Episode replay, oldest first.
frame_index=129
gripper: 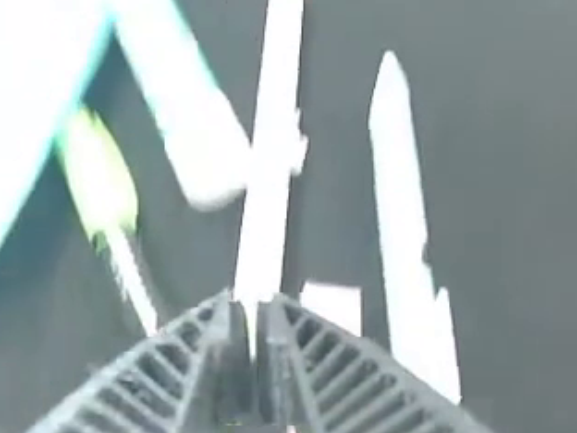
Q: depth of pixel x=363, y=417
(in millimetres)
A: 100 mm
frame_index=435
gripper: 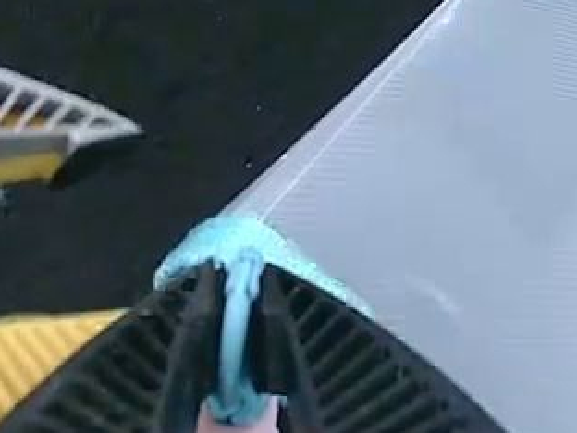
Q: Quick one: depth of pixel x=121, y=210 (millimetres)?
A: 242 mm
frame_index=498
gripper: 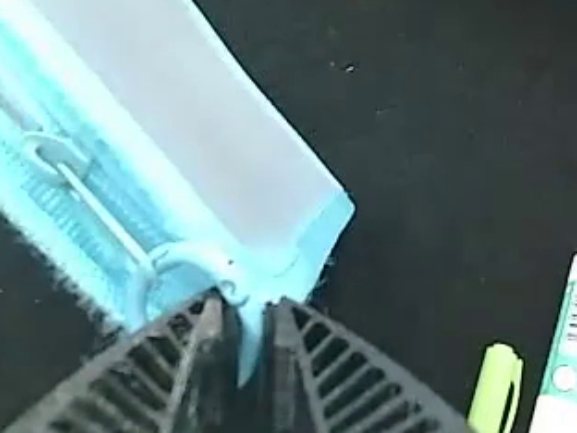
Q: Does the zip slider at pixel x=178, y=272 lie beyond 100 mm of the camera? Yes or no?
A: Yes
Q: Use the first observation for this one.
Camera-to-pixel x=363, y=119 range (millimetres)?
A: 266 mm
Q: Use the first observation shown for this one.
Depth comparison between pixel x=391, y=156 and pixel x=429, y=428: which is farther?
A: Pixel x=391, y=156
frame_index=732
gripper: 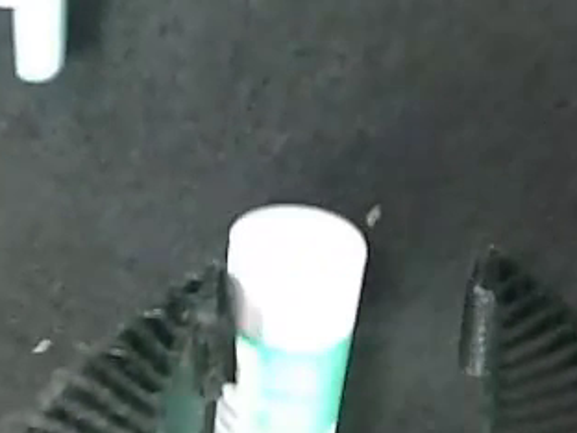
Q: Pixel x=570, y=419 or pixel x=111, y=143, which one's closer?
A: Pixel x=570, y=419
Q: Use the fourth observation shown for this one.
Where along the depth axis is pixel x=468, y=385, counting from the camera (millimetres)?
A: 146 mm
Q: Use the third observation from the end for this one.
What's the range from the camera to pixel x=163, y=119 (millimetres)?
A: 252 mm
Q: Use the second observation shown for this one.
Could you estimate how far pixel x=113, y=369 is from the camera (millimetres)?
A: 103 mm
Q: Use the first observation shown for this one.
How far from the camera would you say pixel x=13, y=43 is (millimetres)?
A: 272 mm
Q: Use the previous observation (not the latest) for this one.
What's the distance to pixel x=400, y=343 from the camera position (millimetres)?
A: 323 mm
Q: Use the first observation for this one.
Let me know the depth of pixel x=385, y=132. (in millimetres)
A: 263 mm
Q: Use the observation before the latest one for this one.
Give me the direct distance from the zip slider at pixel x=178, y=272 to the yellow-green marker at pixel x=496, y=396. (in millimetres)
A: 201 mm
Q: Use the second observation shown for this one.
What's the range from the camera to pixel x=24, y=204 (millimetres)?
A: 240 mm
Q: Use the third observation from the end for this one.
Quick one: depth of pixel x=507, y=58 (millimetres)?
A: 257 mm
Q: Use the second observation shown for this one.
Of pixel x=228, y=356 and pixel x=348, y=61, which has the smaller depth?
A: Pixel x=228, y=356
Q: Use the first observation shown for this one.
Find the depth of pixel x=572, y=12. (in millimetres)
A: 294 mm
